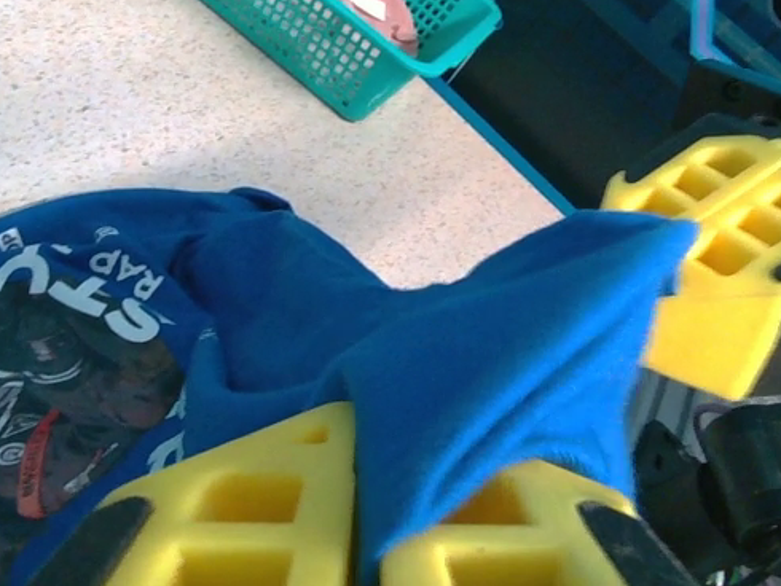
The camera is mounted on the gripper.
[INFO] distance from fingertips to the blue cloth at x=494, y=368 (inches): 1.1
